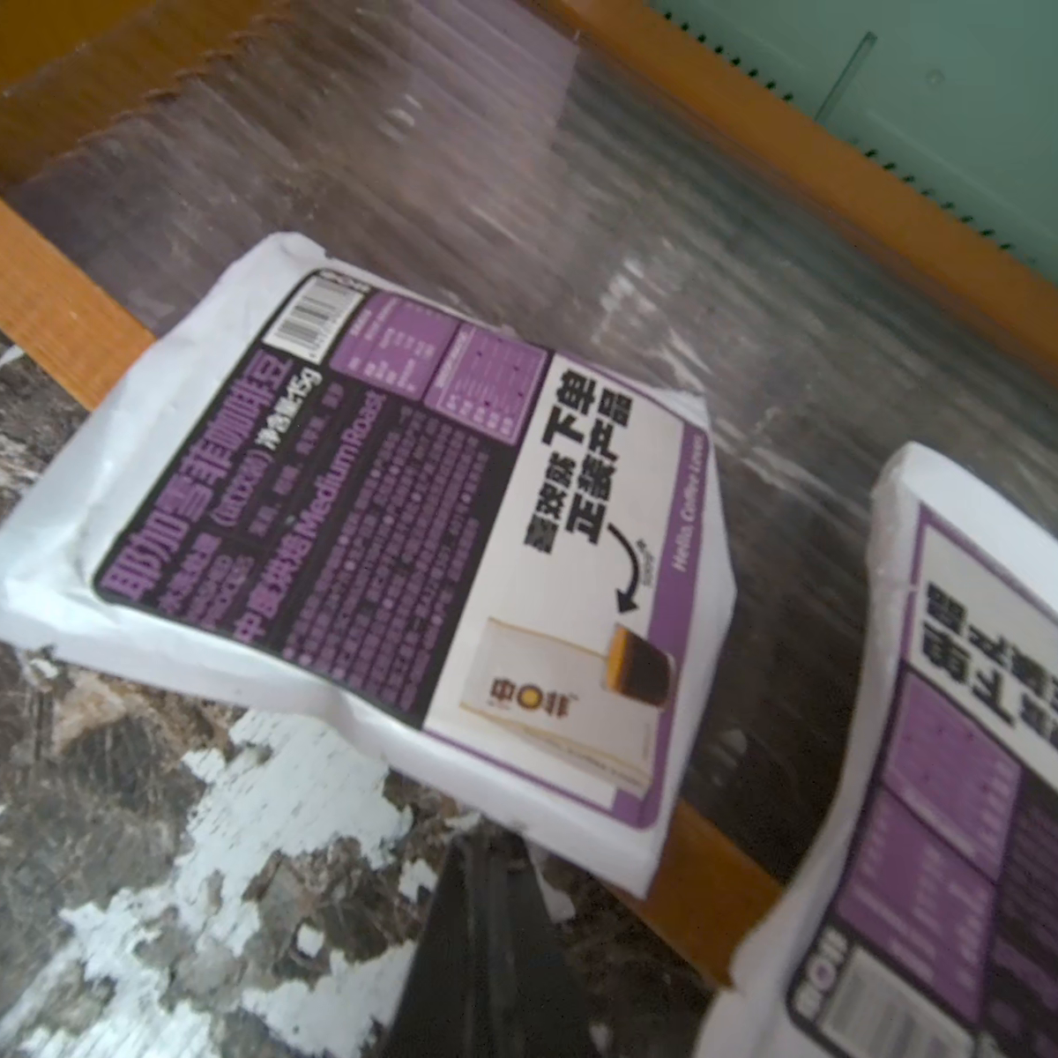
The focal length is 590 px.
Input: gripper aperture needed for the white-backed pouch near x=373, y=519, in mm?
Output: ~77 millimeters
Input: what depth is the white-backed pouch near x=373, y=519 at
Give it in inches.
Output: ~4.0 inches
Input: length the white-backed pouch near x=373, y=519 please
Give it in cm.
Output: ~11.7 centimeters
